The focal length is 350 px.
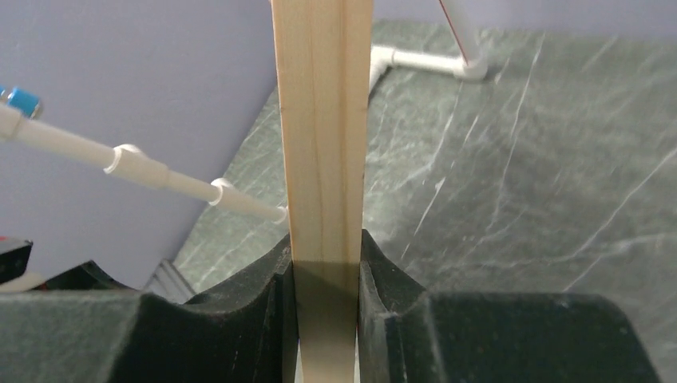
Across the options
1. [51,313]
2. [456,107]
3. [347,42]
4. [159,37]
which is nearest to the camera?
[51,313]

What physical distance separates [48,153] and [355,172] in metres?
0.729

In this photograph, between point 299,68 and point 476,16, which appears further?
point 476,16

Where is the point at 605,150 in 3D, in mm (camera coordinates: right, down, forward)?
(328, -50, 431)

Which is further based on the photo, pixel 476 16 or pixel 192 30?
pixel 192 30

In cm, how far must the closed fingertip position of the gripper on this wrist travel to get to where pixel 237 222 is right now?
64.3

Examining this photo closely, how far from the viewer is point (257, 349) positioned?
66 mm

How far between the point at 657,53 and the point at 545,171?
0.659 ft

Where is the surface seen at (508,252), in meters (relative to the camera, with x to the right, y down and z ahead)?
(0.213, 0.081, 0.447)

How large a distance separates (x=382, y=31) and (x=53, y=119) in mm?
626

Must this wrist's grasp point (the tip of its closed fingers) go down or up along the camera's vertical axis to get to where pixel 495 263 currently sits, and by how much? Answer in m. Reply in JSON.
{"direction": "down", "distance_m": 0.078}

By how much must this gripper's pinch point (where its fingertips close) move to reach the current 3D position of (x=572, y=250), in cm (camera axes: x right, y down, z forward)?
(28.0, 5.5, 26.5)

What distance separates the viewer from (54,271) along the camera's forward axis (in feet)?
2.201

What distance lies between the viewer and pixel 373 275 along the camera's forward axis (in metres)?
0.091

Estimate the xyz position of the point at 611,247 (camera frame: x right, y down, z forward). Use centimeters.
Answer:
(30.7, 6.7, 39.5)

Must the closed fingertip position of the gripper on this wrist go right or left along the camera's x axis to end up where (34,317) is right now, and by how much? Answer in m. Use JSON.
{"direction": "left", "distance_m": 0.024}

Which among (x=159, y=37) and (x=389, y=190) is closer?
(x=389, y=190)

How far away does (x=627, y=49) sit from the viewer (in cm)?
45.8

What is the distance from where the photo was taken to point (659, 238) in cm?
37.6

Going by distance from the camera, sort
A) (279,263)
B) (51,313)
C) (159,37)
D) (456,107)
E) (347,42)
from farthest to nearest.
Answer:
(159,37) > (456,107) > (279,263) > (347,42) > (51,313)

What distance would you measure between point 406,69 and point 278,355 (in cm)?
63.5

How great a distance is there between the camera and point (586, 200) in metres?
0.424

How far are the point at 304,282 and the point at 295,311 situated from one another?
1.1cm

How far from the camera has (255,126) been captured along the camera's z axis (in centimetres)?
83.2

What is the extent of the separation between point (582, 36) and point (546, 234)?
0.300 metres

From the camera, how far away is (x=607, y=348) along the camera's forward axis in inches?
1.21

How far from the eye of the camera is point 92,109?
24.42 inches
